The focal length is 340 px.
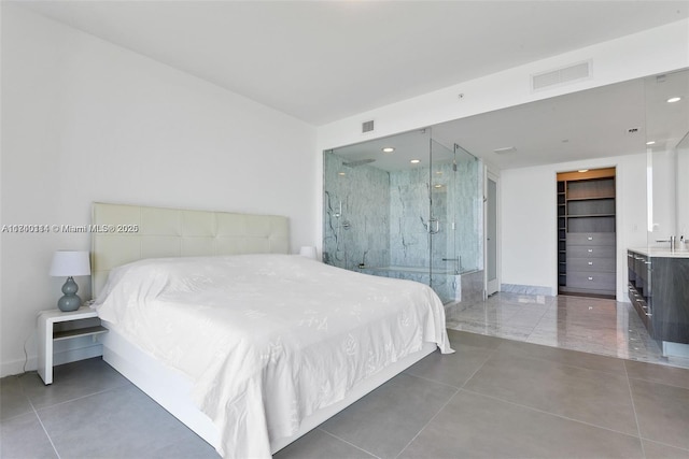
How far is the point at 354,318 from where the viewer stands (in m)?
2.01

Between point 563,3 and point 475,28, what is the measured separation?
57 cm

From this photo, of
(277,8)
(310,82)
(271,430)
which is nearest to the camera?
(271,430)

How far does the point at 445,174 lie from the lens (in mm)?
4836

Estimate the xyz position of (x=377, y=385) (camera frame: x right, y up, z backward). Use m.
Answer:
(0.22, -1.05, -2.27)

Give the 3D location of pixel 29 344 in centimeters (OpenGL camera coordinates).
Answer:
(-234, -86, -250)

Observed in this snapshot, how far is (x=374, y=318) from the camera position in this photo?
2141 millimetres

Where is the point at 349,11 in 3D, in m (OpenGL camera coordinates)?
(0.04, 1.59, -2.44)

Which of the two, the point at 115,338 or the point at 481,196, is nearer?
the point at 115,338

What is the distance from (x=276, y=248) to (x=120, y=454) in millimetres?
2613

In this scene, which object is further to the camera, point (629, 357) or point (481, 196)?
point (481, 196)

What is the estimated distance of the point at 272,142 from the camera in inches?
167

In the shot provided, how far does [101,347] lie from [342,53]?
3.28 meters

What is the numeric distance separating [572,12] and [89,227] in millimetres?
4040

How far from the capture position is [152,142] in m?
3.11

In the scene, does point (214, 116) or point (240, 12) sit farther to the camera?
point (214, 116)

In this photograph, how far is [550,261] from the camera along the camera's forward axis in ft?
19.0

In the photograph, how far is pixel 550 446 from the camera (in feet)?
5.34

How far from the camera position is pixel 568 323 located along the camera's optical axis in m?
3.90

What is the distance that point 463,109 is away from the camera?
3.46 meters

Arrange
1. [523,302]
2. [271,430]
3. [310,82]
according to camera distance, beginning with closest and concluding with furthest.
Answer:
[271,430], [310,82], [523,302]

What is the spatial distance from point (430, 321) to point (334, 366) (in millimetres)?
1209

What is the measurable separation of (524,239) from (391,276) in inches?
113
